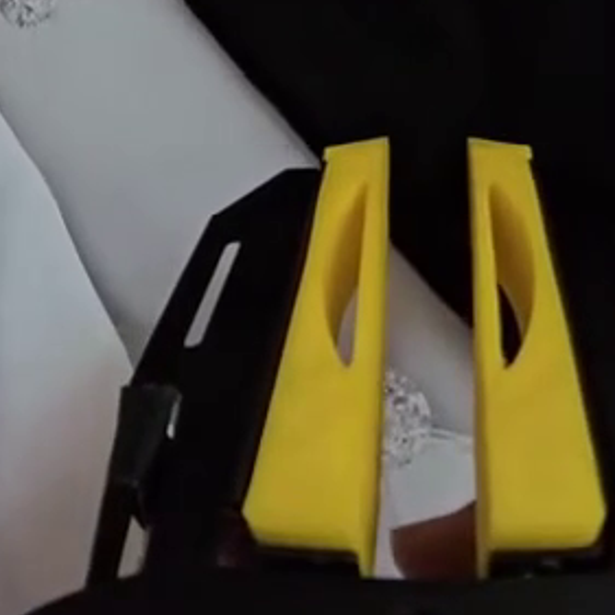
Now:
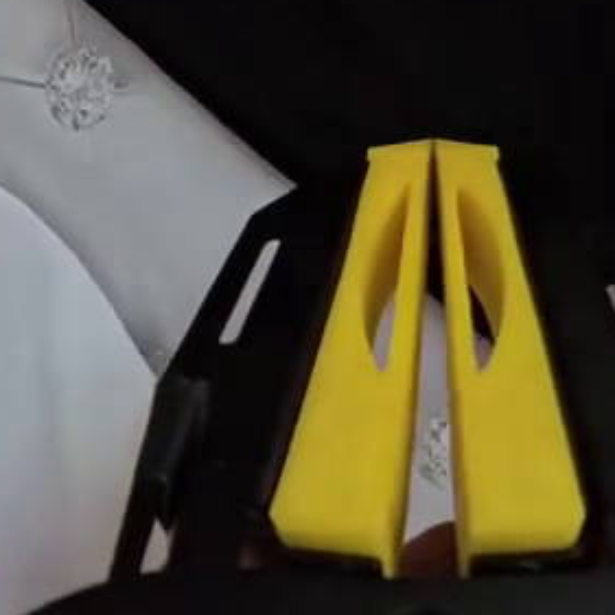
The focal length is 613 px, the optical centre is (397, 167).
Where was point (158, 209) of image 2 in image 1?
[91, 119]
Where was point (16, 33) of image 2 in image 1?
out of view
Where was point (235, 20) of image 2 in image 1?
out of view
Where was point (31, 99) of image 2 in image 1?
out of view
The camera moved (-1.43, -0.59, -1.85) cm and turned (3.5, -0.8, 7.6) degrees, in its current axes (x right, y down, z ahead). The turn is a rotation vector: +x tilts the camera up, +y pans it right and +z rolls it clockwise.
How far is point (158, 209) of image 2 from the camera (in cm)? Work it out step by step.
In image 1: (91, 119)
Lens distortion: too large to triangulate
Depth ≈ 21.2 cm
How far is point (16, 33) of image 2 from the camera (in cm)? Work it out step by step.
In image 1: out of view, so can't triangulate
Depth ≈ 22.4 cm
